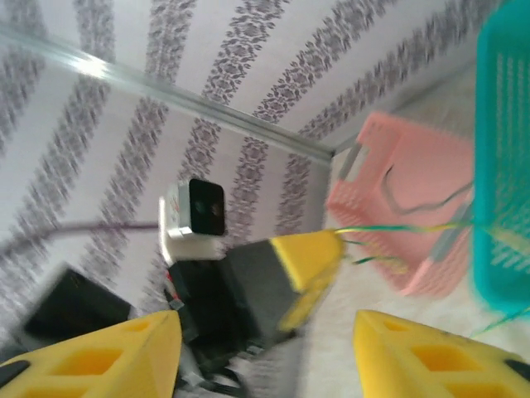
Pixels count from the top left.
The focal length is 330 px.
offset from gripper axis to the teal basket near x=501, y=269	9.1 inches to the right, then 4.8 inches down
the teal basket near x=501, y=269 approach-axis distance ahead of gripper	7.3 inches
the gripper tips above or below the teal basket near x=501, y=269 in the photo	below
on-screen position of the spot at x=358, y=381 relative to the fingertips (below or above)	below
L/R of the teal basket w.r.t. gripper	right
